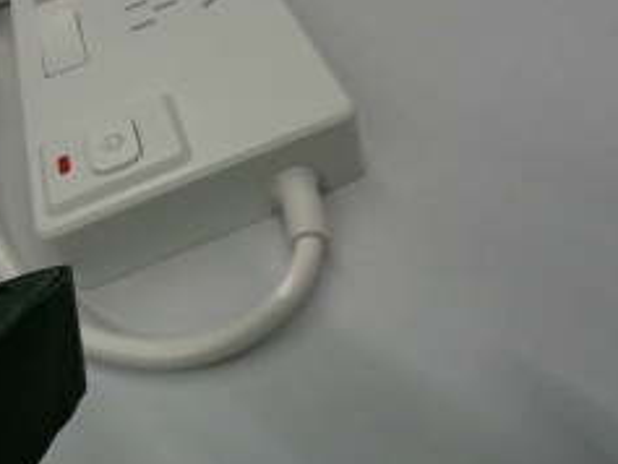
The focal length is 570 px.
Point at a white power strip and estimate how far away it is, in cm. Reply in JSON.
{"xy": [186, 100], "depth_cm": 15.4}
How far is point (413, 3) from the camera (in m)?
0.201
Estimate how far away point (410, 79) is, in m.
0.179
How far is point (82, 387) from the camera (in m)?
0.092
